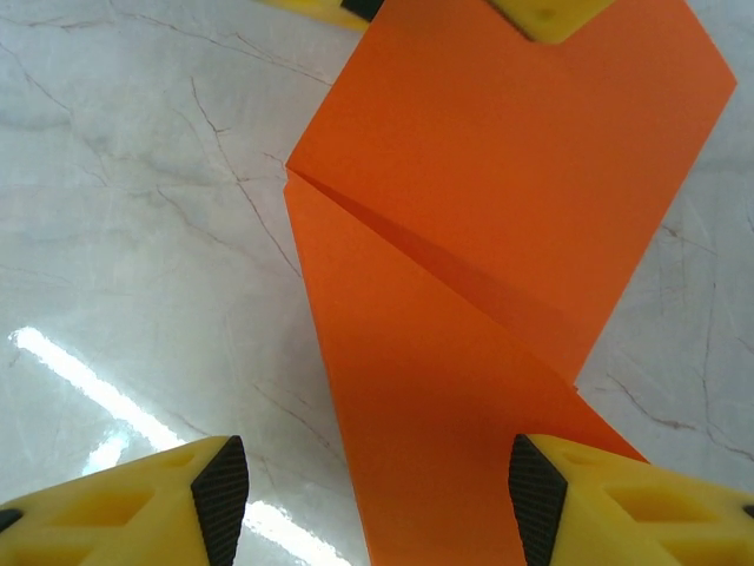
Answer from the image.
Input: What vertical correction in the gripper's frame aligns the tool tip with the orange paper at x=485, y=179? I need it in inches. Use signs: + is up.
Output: +1.7
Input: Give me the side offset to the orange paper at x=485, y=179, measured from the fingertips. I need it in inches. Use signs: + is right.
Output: +1.2
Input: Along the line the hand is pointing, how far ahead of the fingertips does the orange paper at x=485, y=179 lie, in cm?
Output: 5.8
